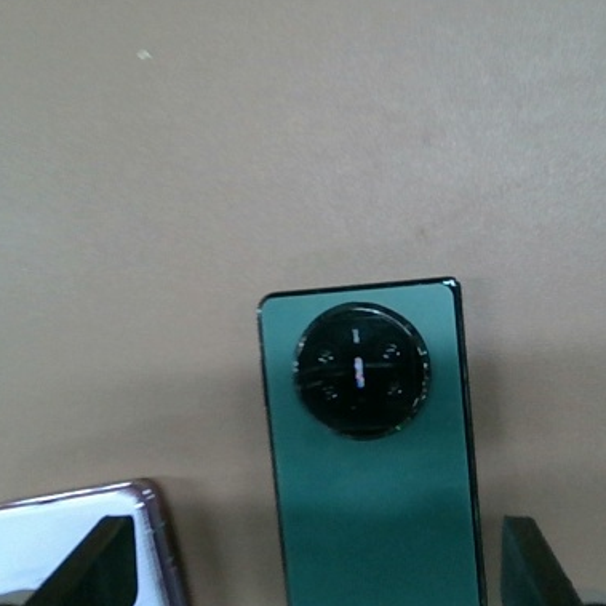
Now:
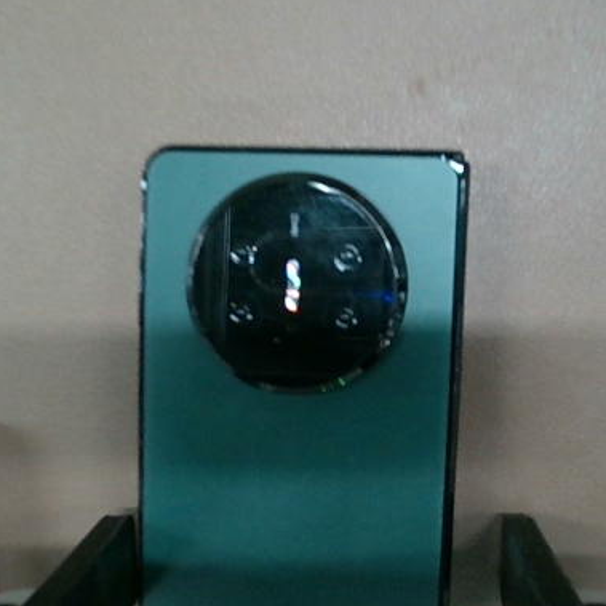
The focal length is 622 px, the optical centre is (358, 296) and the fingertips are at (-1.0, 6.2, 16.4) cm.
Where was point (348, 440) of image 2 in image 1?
[405, 464]
